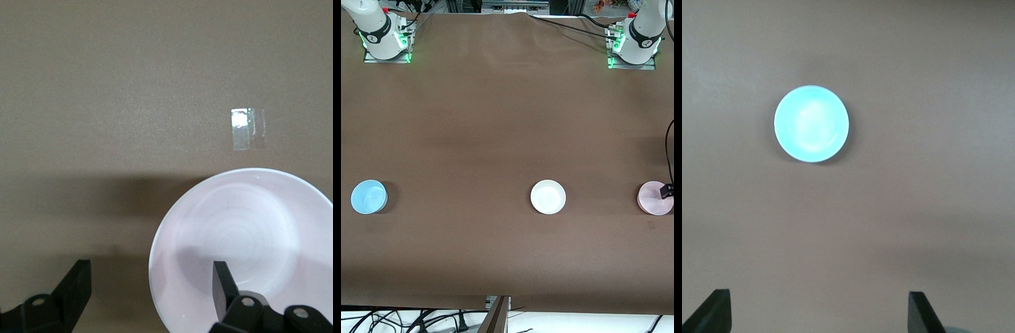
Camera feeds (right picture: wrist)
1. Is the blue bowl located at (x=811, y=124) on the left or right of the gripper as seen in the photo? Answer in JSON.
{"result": "left"}
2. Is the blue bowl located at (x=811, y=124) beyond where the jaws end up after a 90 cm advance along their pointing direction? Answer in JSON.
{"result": false}
